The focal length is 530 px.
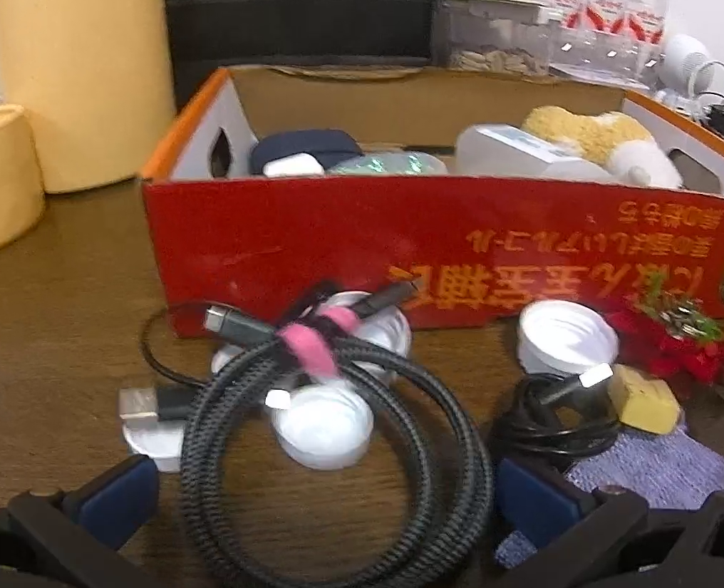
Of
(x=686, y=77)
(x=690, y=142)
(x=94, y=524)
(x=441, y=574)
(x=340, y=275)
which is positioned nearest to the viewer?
(x=94, y=524)

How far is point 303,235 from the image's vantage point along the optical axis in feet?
0.610

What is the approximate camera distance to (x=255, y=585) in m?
0.118

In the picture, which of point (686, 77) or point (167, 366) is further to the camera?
point (686, 77)

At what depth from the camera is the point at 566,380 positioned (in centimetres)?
17.1

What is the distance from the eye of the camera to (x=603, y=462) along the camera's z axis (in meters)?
0.149

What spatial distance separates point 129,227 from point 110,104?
103 mm

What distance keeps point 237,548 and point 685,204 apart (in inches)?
8.22

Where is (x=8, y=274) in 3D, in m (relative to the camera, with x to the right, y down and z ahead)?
(-0.201, -0.014, 0.256)

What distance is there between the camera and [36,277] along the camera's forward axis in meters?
0.252

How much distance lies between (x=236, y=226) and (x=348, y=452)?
0.086 m

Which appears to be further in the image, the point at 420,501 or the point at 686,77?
the point at 686,77

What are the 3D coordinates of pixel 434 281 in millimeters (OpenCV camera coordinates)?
(28, -5, 203)

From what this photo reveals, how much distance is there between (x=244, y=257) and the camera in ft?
0.619

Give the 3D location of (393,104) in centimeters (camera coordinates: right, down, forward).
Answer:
(2.5, -14.2, 38.2)

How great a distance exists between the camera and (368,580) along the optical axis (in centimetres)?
12.1

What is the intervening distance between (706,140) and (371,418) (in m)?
0.302

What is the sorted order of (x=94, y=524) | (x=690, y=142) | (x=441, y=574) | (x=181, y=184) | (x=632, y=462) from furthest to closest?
(x=690, y=142), (x=181, y=184), (x=632, y=462), (x=441, y=574), (x=94, y=524)

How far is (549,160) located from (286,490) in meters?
0.163

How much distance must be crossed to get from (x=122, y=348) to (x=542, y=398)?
16.5 cm

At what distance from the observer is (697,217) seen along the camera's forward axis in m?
0.195

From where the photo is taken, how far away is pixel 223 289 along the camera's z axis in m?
0.196

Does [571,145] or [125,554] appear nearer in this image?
[125,554]
